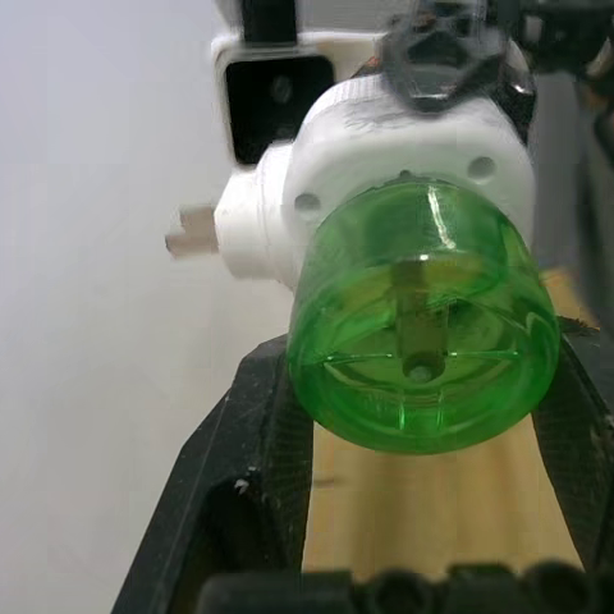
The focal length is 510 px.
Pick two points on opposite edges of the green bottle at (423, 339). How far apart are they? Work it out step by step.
Actual size ≈ 4.5 cm
Endpoints: (408, 452), (446, 183)
Apparent size = √((446 - 408)² + (452 - 183)²) = 272 px
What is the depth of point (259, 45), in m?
0.170
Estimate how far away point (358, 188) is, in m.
0.098
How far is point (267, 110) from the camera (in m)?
0.179
